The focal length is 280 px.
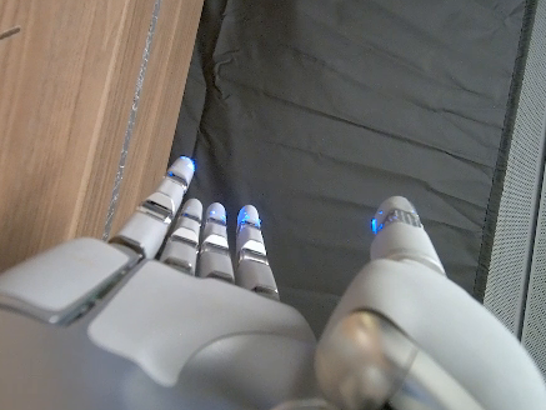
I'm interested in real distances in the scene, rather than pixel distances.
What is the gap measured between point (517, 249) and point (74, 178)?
1657 millimetres

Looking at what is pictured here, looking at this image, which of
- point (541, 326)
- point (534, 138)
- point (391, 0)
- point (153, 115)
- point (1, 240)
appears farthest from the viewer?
point (534, 138)

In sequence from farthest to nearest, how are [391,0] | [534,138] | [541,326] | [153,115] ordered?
[534,138], [541,326], [391,0], [153,115]

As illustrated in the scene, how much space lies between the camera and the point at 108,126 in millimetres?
265

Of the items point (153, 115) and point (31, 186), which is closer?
point (31, 186)

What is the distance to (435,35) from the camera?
0.750 metres

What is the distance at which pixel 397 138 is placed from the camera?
2.334 ft

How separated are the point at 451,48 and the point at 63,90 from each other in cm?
87.6

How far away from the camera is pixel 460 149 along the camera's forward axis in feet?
2.469

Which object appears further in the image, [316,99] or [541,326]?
[541,326]

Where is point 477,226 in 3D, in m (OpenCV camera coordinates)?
(0.511, 0.053, 0.753)

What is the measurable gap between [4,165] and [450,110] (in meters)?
0.870

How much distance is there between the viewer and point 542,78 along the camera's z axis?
4.541 feet

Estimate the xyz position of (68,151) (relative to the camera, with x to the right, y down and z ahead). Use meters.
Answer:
(-0.160, -0.038, 0.203)

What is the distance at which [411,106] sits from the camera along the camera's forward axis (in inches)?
28.54

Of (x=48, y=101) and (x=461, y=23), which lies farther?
(x=461, y=23)

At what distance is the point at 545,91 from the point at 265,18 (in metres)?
1.437

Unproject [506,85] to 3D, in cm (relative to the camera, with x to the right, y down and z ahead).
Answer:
(60.2, -28.6, 79.5)

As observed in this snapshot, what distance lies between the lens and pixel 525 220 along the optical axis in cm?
133.4

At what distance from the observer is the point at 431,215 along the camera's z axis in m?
0.724

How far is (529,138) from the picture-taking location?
53.41 inches

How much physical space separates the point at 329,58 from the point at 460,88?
0.354 metres

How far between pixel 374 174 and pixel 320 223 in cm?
17.3
